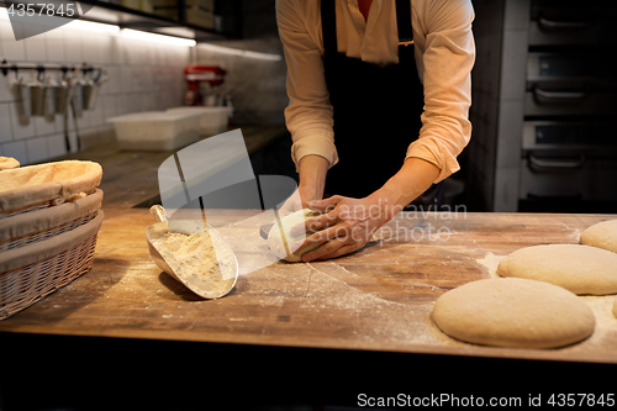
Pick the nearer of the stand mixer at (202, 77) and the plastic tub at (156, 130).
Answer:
Pretty sure it's the plastic tub.
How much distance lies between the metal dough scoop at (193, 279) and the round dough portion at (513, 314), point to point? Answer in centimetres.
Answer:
Straight line: 57 centimetres.
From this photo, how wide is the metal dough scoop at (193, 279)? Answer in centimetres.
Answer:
That'd be about 12 centimetres.
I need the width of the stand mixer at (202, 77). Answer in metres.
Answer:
Somewhere near 0.21 metres.
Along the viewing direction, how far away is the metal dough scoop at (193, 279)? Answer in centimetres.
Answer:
It's roughly 124 centimetres from the lens.
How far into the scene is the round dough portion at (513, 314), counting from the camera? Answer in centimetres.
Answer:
It's about 112 centimetres away.
